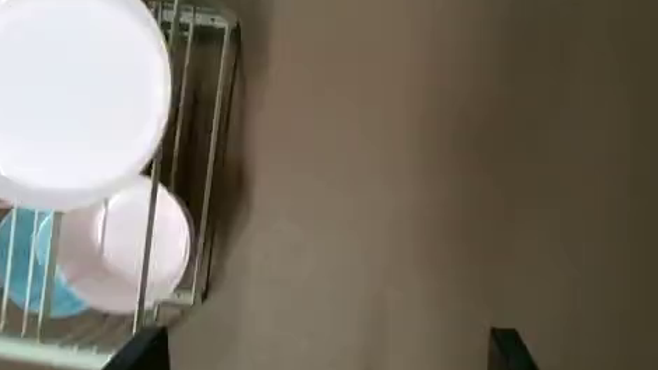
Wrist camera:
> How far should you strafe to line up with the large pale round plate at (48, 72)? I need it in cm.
23.2 centimeters to the left.
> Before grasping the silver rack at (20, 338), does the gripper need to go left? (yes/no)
Yes.
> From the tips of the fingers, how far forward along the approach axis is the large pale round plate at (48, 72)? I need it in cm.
Approximately 26.0 centimeters.
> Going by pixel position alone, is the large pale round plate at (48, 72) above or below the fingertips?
Above.
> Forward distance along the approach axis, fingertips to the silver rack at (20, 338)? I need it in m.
Approximately 0.253 meters.
